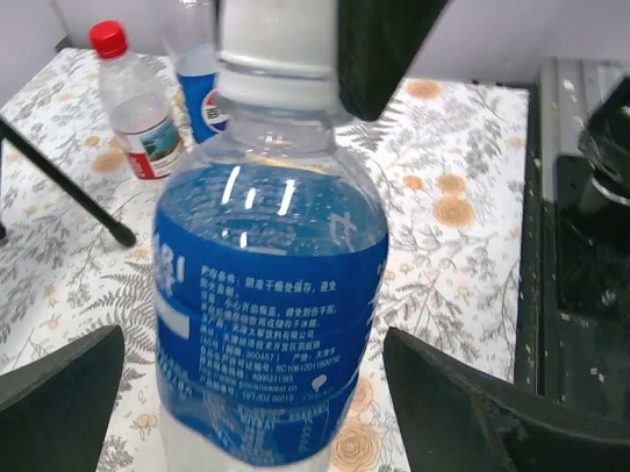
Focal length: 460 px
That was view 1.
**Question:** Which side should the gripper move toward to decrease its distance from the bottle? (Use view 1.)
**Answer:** left

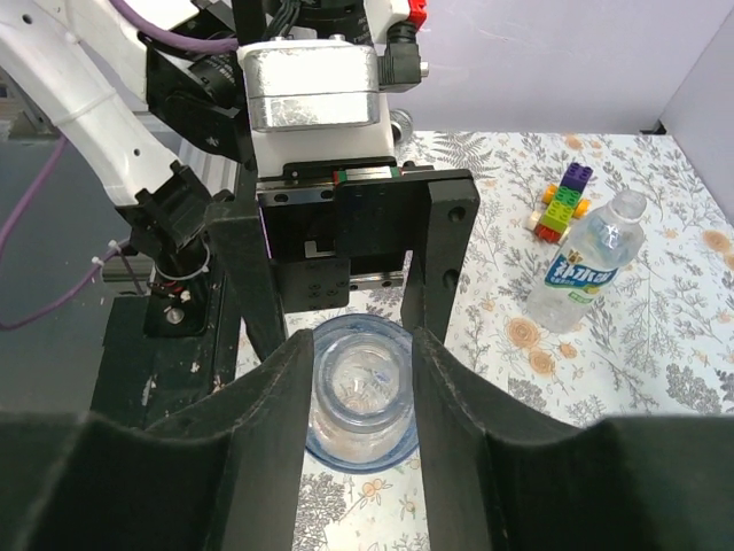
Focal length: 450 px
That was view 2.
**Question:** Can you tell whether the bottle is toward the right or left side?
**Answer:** right

